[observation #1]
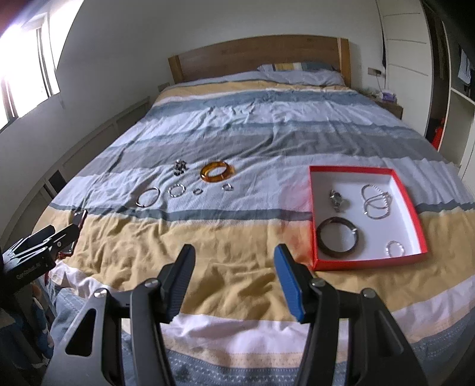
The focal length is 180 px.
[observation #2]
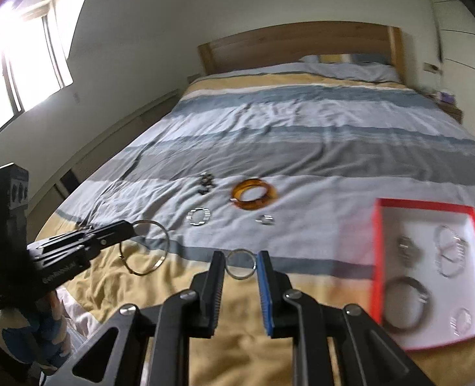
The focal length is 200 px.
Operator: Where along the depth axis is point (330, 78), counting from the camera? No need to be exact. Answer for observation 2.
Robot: 108 centimetres from the camera.
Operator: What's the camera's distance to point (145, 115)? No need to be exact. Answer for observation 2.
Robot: Depth: 165 centimetres.
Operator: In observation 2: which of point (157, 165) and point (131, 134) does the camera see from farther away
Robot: Point (131, 134) is further.
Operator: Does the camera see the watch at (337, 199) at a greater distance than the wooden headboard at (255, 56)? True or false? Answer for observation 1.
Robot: false
